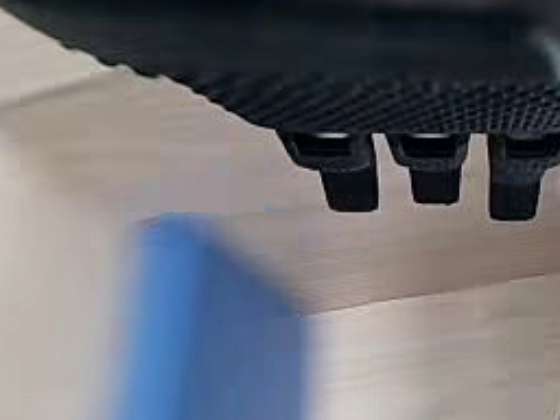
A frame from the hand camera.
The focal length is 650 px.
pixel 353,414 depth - 60.0 centimeters
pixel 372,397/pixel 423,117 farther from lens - pixel 372,397
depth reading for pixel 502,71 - 5.3 centimeters
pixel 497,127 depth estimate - 8.3 centimeters
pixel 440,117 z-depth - 7.8 centimeters
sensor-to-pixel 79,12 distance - 6.0 centimeters
